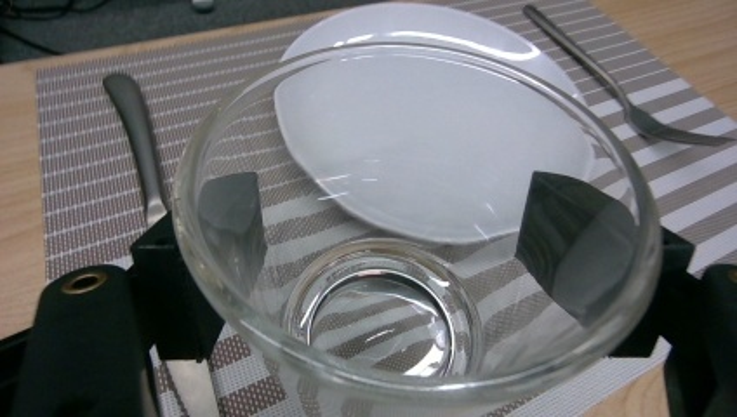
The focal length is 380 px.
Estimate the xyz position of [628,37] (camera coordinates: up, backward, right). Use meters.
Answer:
(0.154, -0.335, 0.233)

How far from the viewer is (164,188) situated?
20.1 cm

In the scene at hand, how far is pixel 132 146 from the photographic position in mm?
209

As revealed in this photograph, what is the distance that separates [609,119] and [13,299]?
0.37 meters

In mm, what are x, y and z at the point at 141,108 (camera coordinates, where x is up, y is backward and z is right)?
(60, -222, -135)

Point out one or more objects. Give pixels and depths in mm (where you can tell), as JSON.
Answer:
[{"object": "knife", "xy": [134, 131], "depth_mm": 213}, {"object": "fork", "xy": [609, 86], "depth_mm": 290}, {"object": "white plate", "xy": [435, 131]}, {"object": "glass", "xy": [409, 261]}]

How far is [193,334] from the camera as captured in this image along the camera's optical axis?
0.08 metres

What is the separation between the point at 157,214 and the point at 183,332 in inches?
5.25

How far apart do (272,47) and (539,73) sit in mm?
193

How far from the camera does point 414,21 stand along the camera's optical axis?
0.935 ft

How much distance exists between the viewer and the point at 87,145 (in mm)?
214

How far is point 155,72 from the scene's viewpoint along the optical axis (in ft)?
0.81

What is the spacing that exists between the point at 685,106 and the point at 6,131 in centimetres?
46.3

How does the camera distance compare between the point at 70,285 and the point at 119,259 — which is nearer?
the point at 70,285

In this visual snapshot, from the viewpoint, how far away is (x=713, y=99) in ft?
1.00

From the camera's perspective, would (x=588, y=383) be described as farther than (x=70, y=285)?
Yes

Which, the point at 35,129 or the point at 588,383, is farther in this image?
the point at 35,129

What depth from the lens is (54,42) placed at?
1223mm
